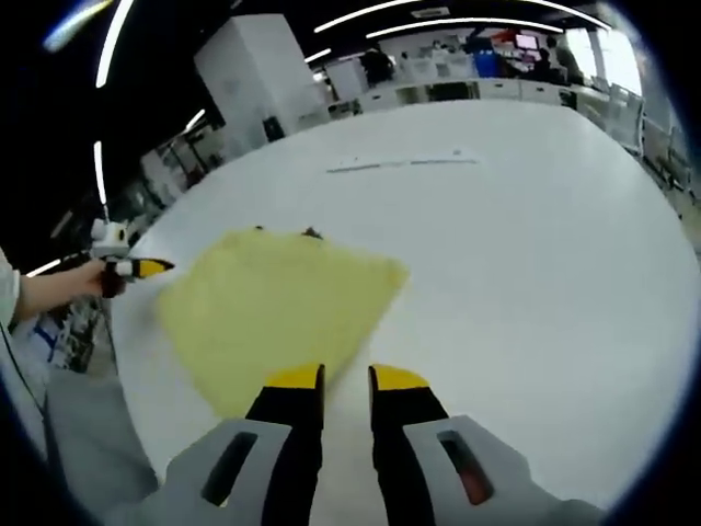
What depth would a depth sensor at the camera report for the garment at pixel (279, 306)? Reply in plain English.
The camera is separated from the garment at pixel (279, 306) by 21.4 cm.
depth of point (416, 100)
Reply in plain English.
The depth of point (416, 100) is 222.2 cm.
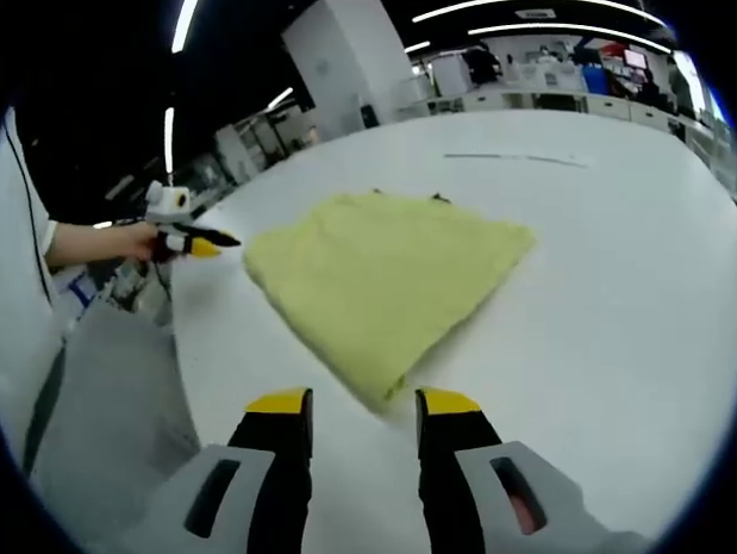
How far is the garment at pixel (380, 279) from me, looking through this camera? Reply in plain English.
The distance from the camera to the garment at pixel (380, 279) is 21.7 cm.
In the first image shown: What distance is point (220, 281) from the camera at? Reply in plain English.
Point (220, 281) lies at roughly 28.6 cm from the camera.
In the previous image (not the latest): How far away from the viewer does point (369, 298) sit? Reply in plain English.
In camera coordinates, point (369, 298) has a depth of 18.7 cm.
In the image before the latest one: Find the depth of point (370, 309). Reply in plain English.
The camera sees point (370, 309) at a depth of 18.0 cm.
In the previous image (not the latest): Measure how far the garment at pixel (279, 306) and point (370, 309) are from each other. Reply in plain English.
As the crow flies, the garment at pixel (279, 306) to point (370, 309) is 9.0 cm.
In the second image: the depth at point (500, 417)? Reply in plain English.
Point (500, 417) lies at roughly 10.8 cm from the camera.
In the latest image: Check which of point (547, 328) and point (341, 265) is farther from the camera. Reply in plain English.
Given point (547, 328) and point (341, 265), the farther one from the lens is point (341, 265).
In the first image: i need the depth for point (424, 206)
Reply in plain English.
Point (424, 206) sits 25.9 cm from the camera.
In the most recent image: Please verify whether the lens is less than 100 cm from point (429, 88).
no
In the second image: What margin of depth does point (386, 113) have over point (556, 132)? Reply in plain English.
From the camera, point (386, 113) is more distant than point (556, 132) by 204.8 cm.
